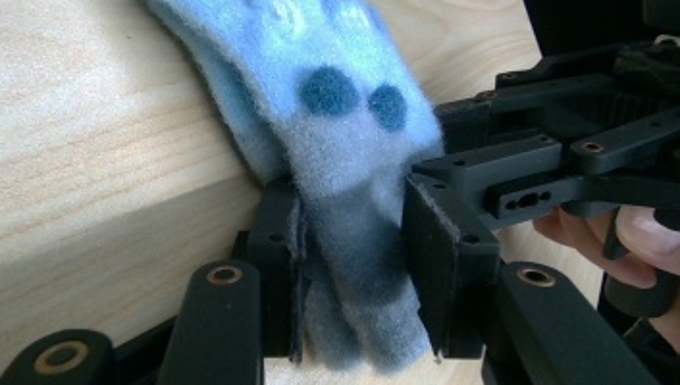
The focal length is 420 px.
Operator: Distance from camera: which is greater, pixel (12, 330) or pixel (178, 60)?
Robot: pixel (178, 60)
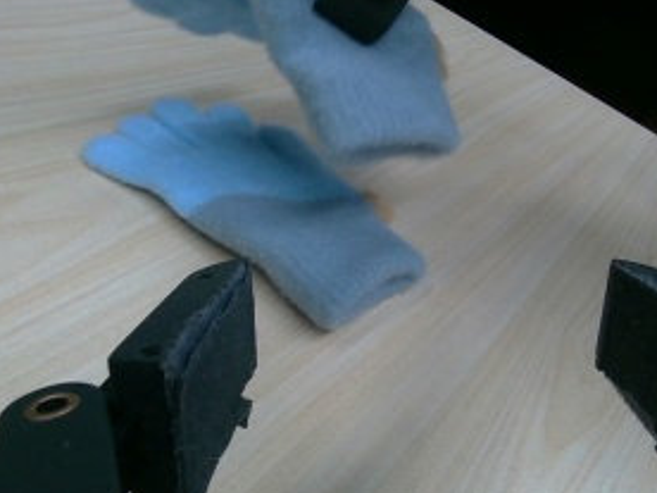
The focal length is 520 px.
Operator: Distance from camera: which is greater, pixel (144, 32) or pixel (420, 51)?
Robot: pixel (144, 32)
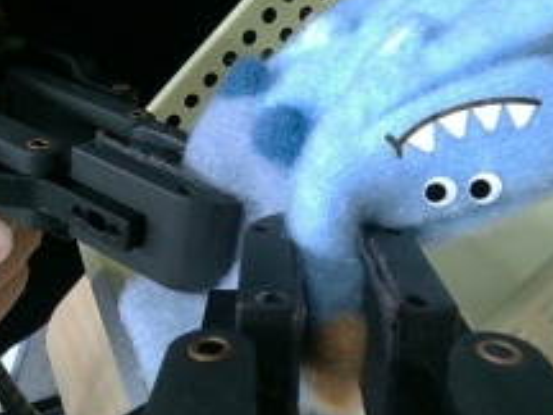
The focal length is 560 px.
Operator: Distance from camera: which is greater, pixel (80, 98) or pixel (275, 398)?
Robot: pixel (80, 98)
